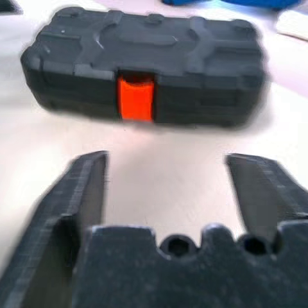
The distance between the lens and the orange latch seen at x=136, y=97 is 8.0 inches.
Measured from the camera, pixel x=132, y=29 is 9.3 inches away.
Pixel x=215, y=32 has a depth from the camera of 9.2 inches.
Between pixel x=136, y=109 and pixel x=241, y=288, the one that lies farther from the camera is pixel x=136, y=109.
